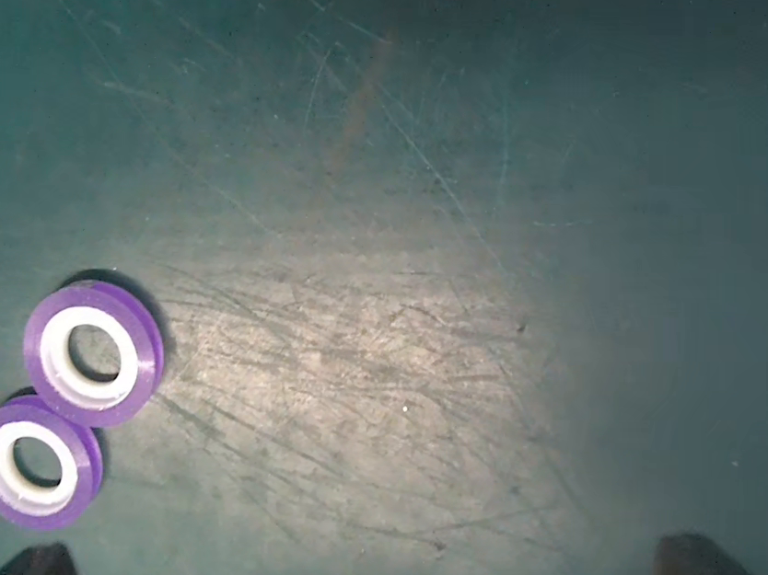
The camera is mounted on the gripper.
| the purple roll seen at (92, 401) width, estimated | 5.4 cm |
| the purple roll seen at (92, 401) camera range | 24.5 cm |
